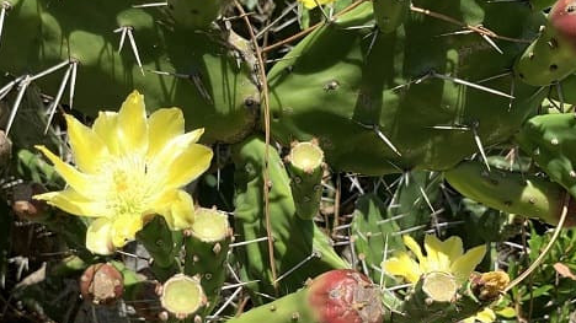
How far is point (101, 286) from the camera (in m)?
0.429
